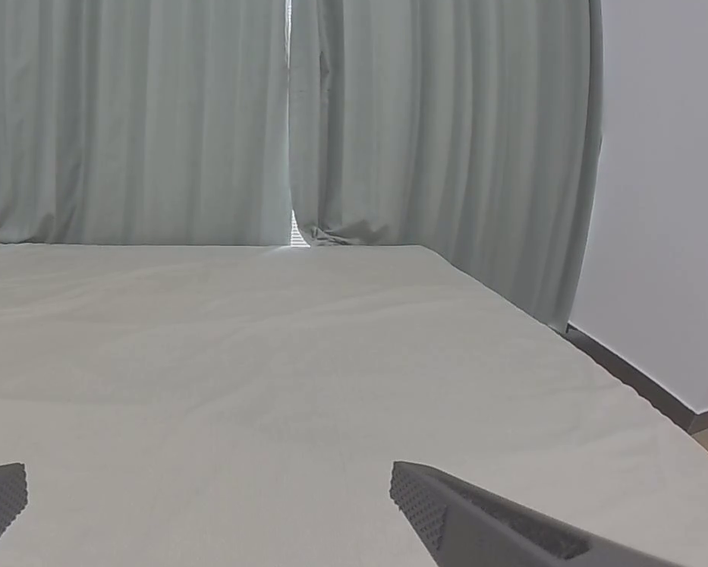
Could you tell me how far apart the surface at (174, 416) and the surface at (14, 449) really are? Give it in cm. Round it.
22 cm.
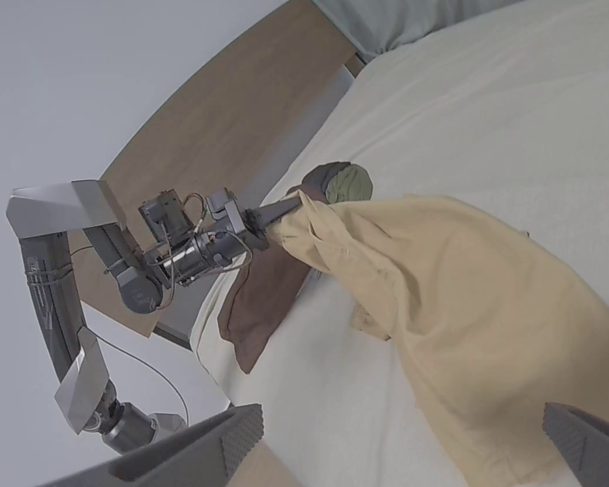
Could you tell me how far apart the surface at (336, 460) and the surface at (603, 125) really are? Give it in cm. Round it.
59 cm.
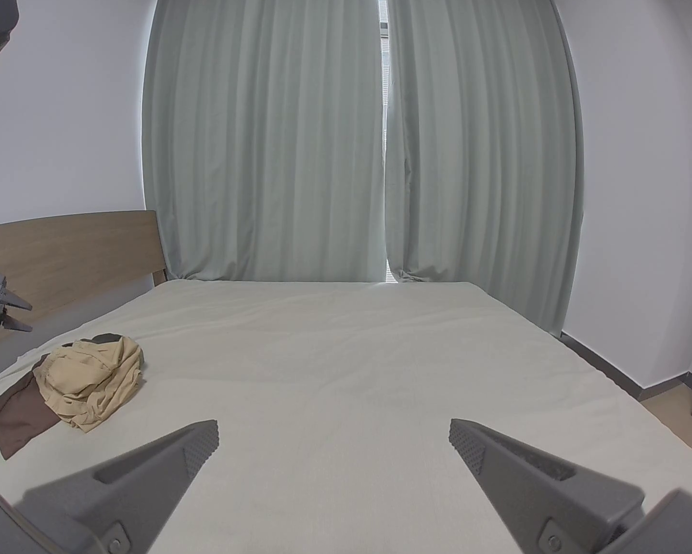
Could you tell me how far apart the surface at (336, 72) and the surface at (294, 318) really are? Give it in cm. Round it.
134 cm.
